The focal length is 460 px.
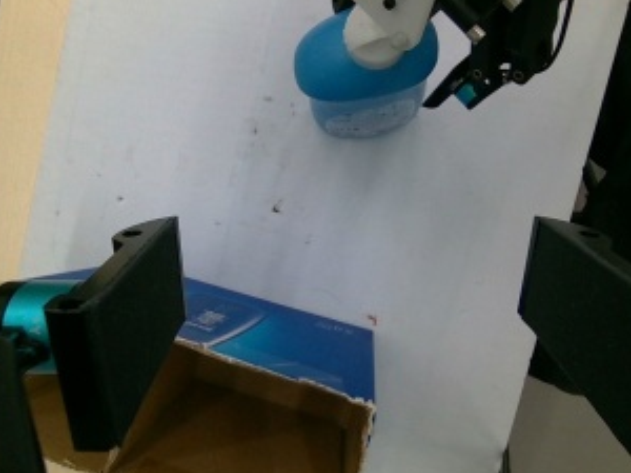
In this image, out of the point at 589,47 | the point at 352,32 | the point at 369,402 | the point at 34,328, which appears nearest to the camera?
the point at 34,328

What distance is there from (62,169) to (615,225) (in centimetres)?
54.3

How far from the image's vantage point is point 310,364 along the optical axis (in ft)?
0.957

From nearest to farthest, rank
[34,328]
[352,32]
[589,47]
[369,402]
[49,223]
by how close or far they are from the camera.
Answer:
[34,328], [352,32], [369,402], [589,47], [49,223]

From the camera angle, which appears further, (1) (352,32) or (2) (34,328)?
(1) (352,32)

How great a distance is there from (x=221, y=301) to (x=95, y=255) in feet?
0.514

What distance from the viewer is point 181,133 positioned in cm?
43.5

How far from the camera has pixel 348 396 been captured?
0.261 m

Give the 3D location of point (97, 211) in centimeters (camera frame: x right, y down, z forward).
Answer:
(-21.5, -2.5, 44.9)

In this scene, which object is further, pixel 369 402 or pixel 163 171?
pixel 163 171

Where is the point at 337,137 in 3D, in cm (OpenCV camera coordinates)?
(2.0, -9.1, 42.0)

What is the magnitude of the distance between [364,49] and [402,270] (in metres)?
0.236

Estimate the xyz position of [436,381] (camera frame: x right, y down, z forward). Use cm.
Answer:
(11.2, 13.4, 42.4)

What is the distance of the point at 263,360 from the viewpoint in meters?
0.278

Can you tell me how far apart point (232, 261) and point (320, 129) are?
0.492 ft

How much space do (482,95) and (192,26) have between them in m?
0.298

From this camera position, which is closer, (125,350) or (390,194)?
(125,350)

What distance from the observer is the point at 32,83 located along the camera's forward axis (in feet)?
1.518

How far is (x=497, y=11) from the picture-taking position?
0.727 feet

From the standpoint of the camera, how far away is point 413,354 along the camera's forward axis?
42.4cm

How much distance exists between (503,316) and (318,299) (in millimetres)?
169

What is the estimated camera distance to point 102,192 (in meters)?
0.447

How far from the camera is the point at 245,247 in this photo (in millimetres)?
435
